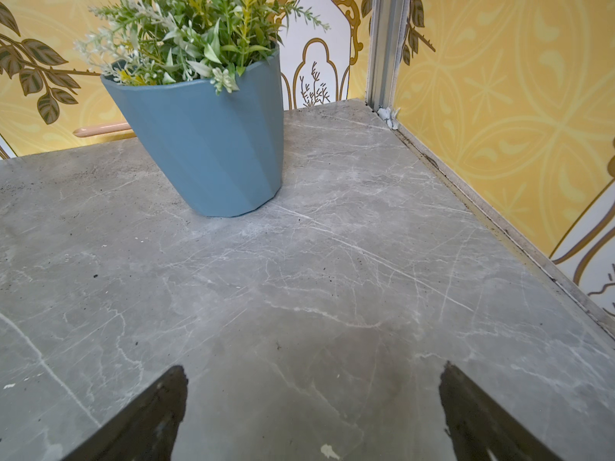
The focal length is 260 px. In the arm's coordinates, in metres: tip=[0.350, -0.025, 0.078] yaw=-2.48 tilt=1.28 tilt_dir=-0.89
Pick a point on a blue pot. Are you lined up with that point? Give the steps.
Blue pot: at (205, 152)
Going straight down, the gripper lands at: (317, 431)
Offset right in the image: about -0.082 m
Offset up in the image: about 0.154 m
Image right, in the arm's axes = (cos(yaw), sin(yaw)) = (cos(-2.48), sin(-2.48)) = (-0.789, -0.614)
Image up, in the arm's axes = (-sin(yaw), cos(yaw)) = (0.614, -0.789)
Move = offset right * image right + offset up * image up = -0.082 * (-0.789, -0.614) + 0.154 * (0.614, -0.789) = (0.159, -0.071) m
New position = tip + move = (0.350, -0.025) + (0.159, -0.071) = (0.509, -0.096) m
Distance to move = sqrt(0.159^2 + (-0.071)^2) = 0.174 m
Lined up (within 0.02 m)? 0.174 >= 0.02, so no
